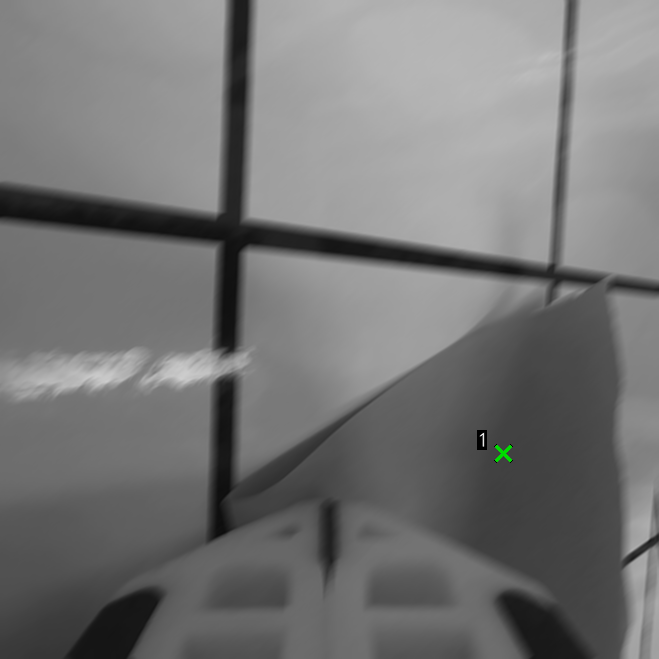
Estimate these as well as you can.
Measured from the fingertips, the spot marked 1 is 5.2 centimeters away.
